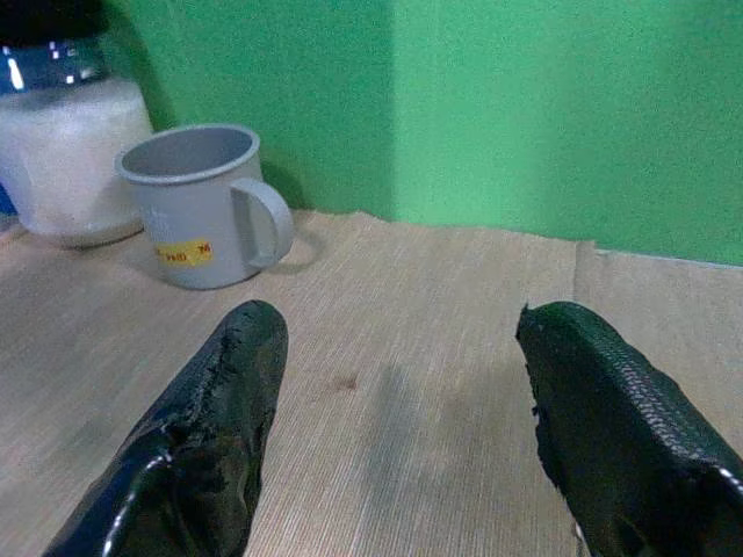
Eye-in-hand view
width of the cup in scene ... 7.1 centimetres
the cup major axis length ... 10.4 centimetres
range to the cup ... 26.1 centimetres
